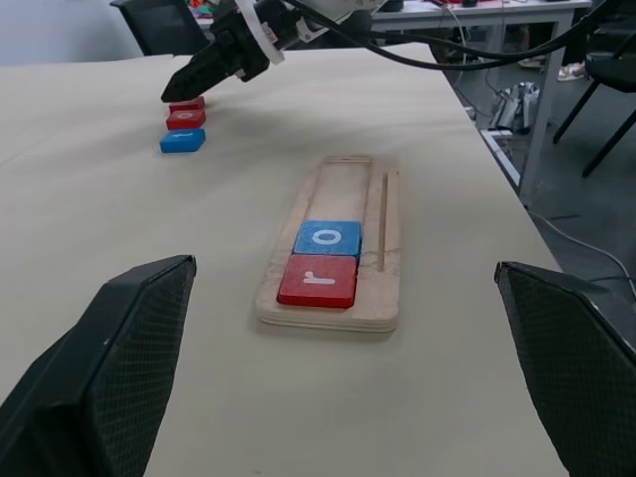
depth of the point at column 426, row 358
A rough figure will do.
17 centimeters

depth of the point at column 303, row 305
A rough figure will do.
18 centimeters

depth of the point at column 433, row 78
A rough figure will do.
50 centimeters

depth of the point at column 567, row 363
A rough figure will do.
8 centimeters

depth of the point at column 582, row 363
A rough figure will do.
7 centimeters

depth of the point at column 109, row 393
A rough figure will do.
6 centimeters

